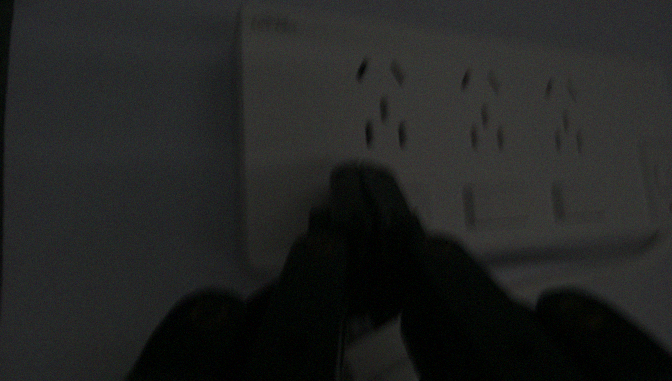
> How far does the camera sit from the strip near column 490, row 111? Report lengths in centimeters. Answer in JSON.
{"answer_cm": 13.7}
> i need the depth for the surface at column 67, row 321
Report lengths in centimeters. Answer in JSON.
{"answer_cm": 10.6}
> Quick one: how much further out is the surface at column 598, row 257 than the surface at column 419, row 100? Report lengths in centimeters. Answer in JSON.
{"answer_cm": 5.0}
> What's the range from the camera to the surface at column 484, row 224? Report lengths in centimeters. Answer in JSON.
{"answer_cm": 12.8}
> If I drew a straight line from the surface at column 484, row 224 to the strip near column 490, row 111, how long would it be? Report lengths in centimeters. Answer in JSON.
{"answer_cm": 4.5}
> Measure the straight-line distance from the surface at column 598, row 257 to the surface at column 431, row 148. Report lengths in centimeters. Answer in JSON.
{"answer_cm": 12.3}
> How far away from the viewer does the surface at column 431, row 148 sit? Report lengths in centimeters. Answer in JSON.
{"answer_cm": 12.6}
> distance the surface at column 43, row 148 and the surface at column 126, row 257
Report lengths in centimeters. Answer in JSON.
{"answer_cm": 4.4}
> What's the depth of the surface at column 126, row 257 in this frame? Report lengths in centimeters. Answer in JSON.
{"answer_cm": 11.3}
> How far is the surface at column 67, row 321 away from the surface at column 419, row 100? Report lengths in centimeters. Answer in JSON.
{"answer_cm": 13.7}
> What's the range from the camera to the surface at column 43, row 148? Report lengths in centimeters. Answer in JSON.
{"answer_cm": 11.0}
